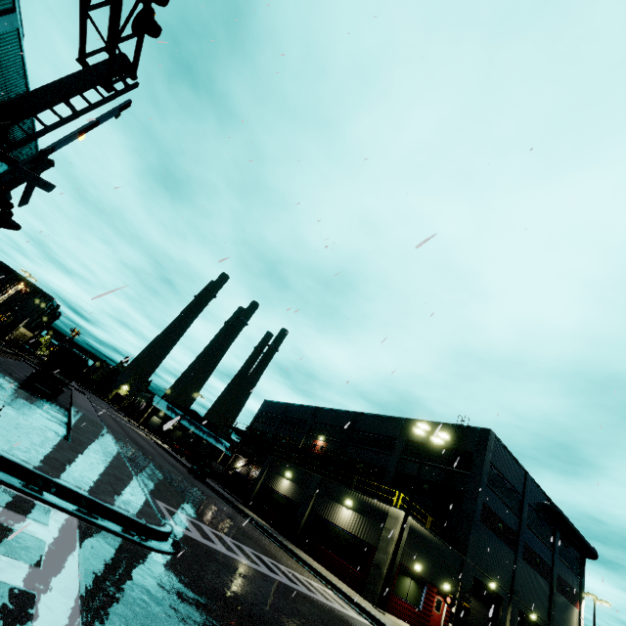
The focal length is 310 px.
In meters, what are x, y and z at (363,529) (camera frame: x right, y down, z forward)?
(3.28, 14.12, 20.41)

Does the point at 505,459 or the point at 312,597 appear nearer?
the point at 312,597

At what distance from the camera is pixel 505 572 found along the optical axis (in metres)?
25.4

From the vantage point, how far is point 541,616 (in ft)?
91.5

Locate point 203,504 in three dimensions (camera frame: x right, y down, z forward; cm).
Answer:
(-615, 1078, 1764)

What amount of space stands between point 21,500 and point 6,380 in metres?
19.9

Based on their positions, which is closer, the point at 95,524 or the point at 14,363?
the point at 95,524

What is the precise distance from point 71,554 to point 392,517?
19.3m

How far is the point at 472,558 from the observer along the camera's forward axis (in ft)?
75.9

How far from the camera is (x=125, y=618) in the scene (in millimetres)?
3988

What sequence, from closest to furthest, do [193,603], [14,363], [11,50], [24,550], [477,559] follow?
[24,550]
[193,603]
[11,50]
[477,559]
[14,363]

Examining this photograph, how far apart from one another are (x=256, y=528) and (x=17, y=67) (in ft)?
112

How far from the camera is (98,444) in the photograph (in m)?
13.5

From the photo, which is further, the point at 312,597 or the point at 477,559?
the point at 477,559

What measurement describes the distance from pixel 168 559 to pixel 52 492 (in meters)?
2.75

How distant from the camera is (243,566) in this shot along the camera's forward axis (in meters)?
9.80

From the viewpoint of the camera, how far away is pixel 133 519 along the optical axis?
6793mm

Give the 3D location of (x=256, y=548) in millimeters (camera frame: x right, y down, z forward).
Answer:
(-2576, 10774, 14336)

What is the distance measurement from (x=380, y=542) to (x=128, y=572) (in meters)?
18.2

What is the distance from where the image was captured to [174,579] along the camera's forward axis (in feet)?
19.5

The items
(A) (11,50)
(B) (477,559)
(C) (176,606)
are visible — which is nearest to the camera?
(C) (176,606)

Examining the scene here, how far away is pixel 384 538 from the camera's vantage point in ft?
62.0

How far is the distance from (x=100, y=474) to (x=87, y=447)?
3.53 meters
